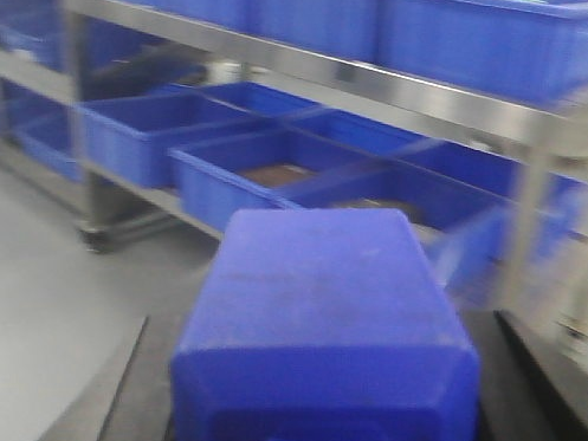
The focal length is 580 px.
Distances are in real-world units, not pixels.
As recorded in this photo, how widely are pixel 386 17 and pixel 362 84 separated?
14.4 centimetres

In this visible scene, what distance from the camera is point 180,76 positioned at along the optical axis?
7.476 feet

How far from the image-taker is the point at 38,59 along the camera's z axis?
6.951 feet

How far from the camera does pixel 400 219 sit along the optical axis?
0.114 meters

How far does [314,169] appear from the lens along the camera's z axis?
70.28 inches

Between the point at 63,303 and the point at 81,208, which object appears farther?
the point at 81,208

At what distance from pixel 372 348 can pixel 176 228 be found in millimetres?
2213

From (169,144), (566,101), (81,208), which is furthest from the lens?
(81,208)

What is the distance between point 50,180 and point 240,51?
1.412 m

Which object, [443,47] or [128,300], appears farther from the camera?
[128,300]

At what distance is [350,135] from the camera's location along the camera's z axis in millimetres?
2052

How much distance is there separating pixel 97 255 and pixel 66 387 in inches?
24.65

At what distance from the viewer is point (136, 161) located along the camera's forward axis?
1671 mm

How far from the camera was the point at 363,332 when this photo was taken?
3.07 inches

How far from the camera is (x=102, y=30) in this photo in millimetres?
1945

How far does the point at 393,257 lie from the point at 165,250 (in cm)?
205.7

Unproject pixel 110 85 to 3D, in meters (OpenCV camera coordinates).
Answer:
(-0.619, -0.457, 1.988)

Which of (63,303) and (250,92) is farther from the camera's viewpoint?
(250,92)

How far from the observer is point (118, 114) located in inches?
74.67

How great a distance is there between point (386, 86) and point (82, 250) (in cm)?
138.3

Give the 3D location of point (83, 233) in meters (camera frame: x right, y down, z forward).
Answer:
(-0.738, 0.043, 2.097)

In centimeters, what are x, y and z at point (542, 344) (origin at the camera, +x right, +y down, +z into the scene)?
(4.3, 2.2, 10.2)

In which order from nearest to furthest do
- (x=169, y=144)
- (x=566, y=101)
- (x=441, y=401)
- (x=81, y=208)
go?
(x=441, y=401) → (x=566, y=101) → (x=169, y=144) → (x=81, y=208)
